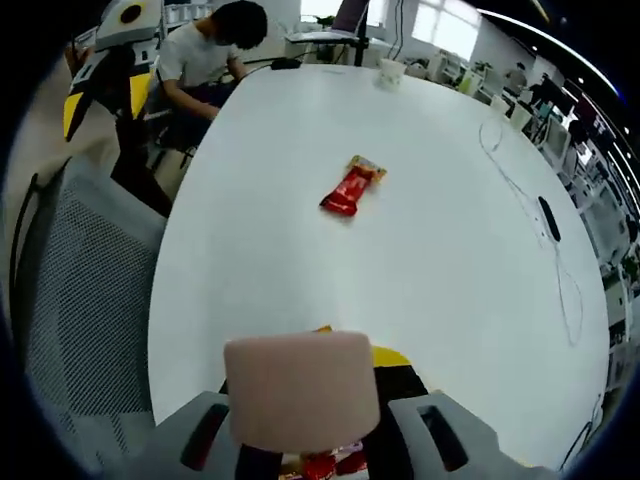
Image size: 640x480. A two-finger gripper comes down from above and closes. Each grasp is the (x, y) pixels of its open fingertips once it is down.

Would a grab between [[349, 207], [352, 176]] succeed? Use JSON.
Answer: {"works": false, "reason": "too_narrow"}

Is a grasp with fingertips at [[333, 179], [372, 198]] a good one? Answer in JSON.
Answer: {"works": true}

